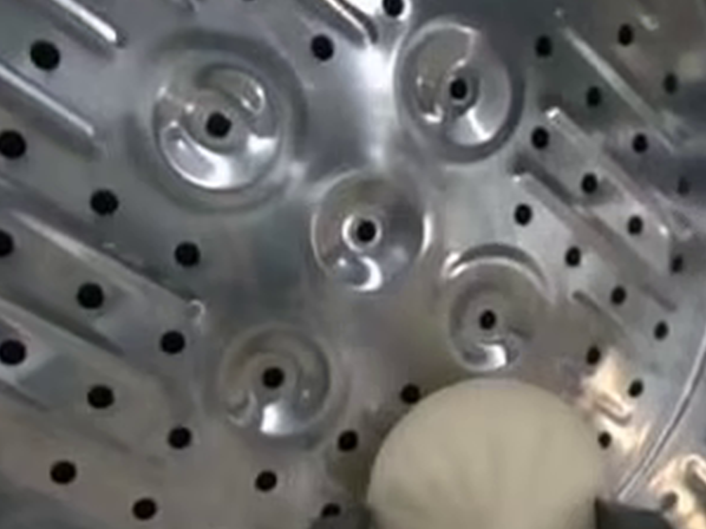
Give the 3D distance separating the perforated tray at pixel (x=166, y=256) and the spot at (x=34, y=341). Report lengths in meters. 0.040 m.
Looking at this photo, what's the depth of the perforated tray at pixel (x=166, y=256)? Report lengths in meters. 0.221 m.
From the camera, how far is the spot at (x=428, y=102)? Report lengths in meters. 0.238 m.
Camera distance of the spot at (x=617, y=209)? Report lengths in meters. 0.261 m.
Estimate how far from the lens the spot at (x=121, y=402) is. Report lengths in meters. 0.221 m.
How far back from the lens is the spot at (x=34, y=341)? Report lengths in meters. 0.212 m.
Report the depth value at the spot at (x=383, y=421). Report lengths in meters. 0.244 m.
